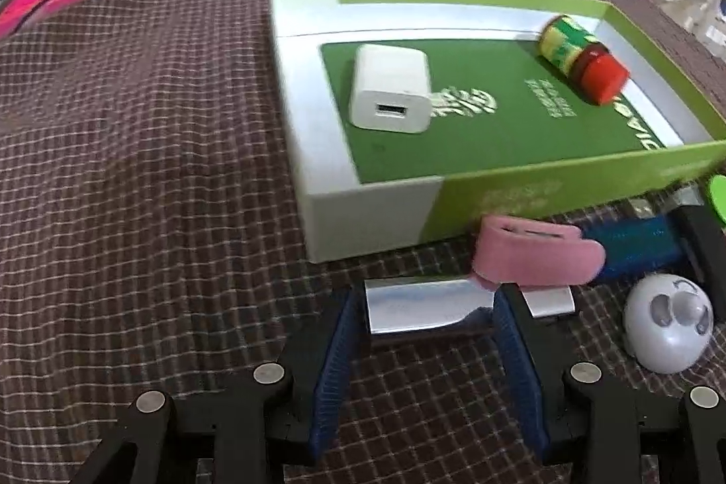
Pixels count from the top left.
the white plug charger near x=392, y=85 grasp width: 32 mm
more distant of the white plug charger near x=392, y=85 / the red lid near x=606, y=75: the red lid
